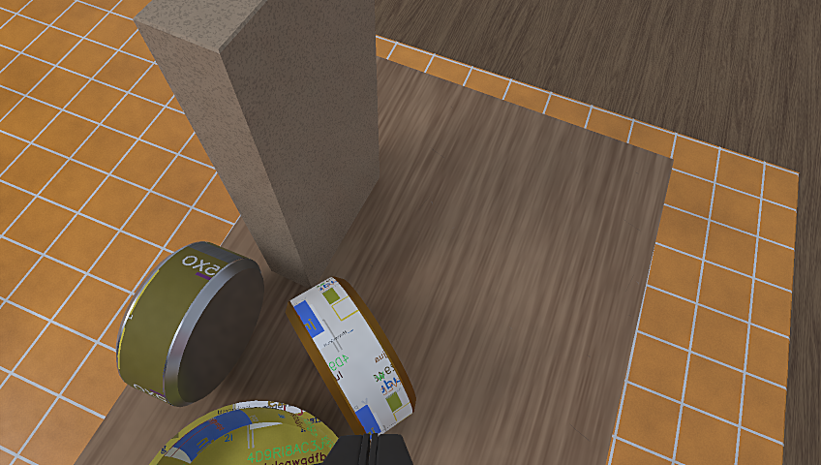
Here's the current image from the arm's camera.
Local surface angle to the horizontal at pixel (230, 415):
84°
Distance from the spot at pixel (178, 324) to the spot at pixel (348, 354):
0.081 m
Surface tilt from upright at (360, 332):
86°
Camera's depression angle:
63°
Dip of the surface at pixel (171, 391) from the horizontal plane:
74°
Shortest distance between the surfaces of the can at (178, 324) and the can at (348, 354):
0.025 m
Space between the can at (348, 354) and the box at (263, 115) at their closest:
0.018 m
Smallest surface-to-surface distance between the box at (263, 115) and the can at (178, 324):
0.011 m
